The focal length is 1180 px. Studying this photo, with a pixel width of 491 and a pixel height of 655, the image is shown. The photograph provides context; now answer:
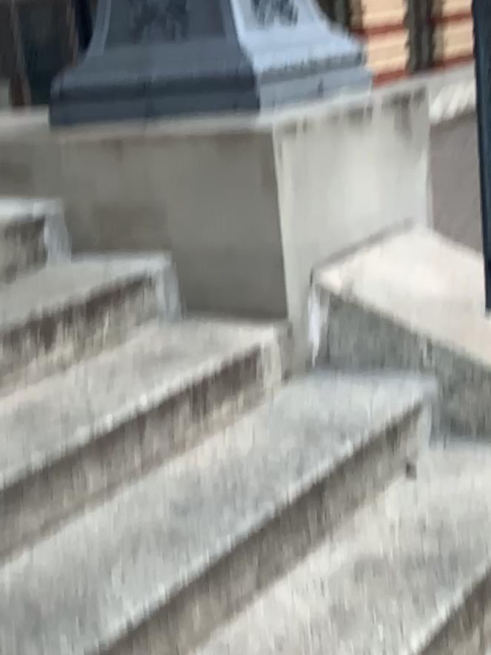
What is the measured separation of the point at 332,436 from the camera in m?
2.37

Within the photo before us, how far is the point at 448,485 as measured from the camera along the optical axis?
7.99 ft

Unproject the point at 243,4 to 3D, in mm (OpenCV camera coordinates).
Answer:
(-4, -797, 2931)

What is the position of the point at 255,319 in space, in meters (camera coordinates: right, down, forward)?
(0.02, -0.02, 2.74)

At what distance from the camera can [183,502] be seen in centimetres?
210

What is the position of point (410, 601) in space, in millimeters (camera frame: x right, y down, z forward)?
(277, 461, 1979)

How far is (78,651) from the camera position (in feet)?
5.54

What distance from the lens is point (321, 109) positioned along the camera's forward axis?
111 inches

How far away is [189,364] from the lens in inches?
96.5

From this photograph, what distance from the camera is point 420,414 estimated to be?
253cm

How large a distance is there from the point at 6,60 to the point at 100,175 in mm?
796

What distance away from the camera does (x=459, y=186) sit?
3188mm

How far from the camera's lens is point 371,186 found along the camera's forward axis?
3057 mm
